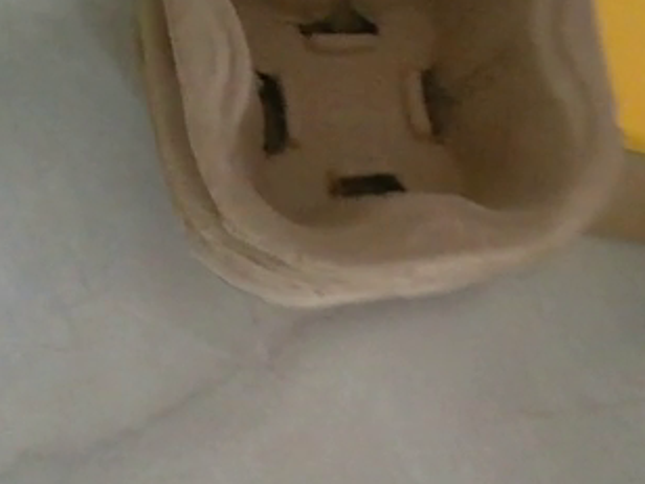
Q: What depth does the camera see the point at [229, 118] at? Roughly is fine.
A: ~18 centimeters
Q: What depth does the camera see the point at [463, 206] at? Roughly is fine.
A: ~19 centimeters
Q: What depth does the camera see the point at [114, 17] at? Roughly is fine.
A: ~25 centimeters
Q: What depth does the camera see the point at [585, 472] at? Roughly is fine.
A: ~25 centimeters
